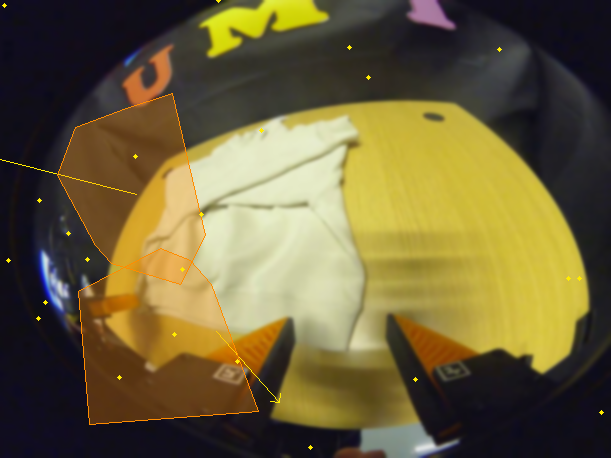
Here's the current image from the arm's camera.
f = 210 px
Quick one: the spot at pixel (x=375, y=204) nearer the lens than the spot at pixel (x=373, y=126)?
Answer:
yes
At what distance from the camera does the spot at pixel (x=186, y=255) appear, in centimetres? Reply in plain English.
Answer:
From where the picture was taken, the spot at pixel (x=186, y=255) is about 27.4 cm away.
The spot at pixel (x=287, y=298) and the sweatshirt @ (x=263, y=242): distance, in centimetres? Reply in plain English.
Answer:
Measured in 3D, the distance from the spot at pixel (x=287, y=298) to the sweatshirt @ (x=263, y=242) is 8.9 cm.
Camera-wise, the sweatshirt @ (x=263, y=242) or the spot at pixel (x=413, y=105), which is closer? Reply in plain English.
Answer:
Looking at the sweatshirt @ (x=263, y=242) and the spot at pixel (x=413, y=105), what sits nearer the lens is the sweatshirt @ (x=263, y=242).
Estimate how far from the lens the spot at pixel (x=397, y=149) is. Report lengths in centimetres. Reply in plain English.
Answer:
Measured from the camera, the spot at pixel (x=397, y=149) is 31.5 cm away.
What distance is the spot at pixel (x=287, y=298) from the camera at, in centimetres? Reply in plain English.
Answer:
The camera's distance to the spot at pixel (x=287, y=298) comes out to 20.9 cm.
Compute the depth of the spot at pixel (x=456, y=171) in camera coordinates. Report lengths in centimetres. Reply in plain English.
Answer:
From where the picture was taken, the spot at pixel (x=456, y=171) is about 25.2 cm away.
